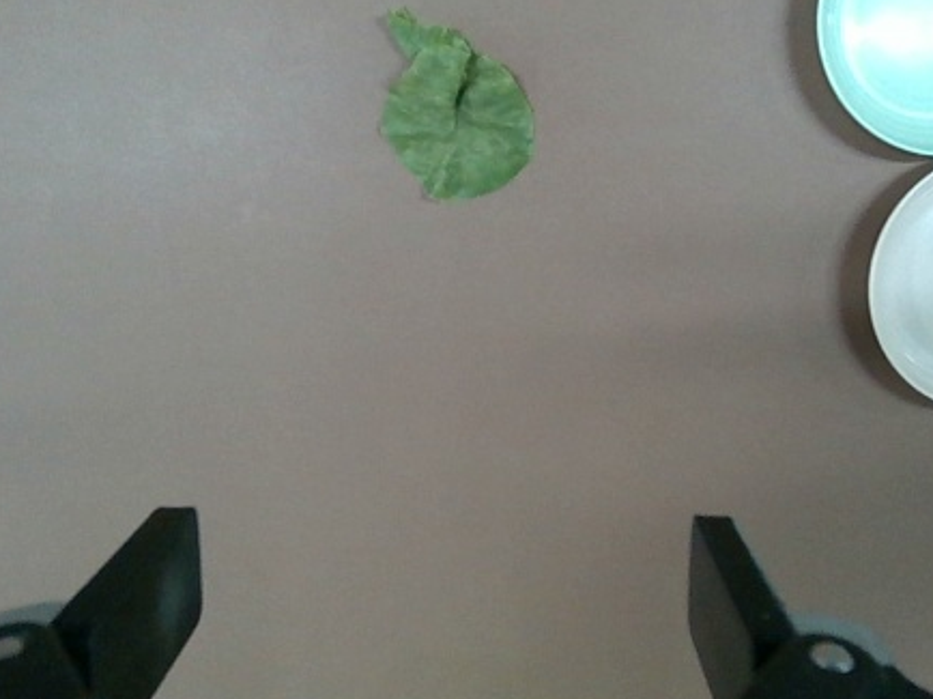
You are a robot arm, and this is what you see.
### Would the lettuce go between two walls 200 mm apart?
Yes

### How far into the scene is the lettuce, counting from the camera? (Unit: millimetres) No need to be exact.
The scene depth at the lettuce is 611 mm.

